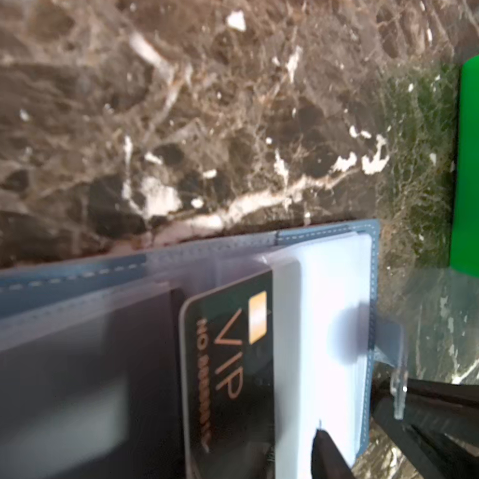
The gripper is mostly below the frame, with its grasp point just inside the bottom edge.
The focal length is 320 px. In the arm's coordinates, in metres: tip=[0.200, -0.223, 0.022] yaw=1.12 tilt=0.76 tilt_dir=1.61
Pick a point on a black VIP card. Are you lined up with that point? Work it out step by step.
Black VIP card: pixel (229, 365)
Going straight down, the gripper lands at: (253, 449)
Error right in the picture ≈ -0.009 m
Error up in the picture ≈ 0.027 m
Picture right, in the arm's axes = (cos(yaw), sin(yaw)) = (cos(1.12), sin(1.12)) = (0.436, 0.900)
Picture up, in the arm's axes = (-sin(yaw), cos(yaw)) = (-0.900, 0.436)
Move = error right × picture right + error up × picture up = -0.009 × (0.436, 0.900) + 0.027 × (-0.900, 0.436) = (-0.028, 0.004) m
New position = tip + move = (0.200, -0.223) + (-0.028, 0.004) = (0.172, -0.219) m
Length of the move = √((-0.028)² + 0.004²) = 0.028 m
Lined up (within 0.02 m)? 0.028 ≥ 0.02, so no
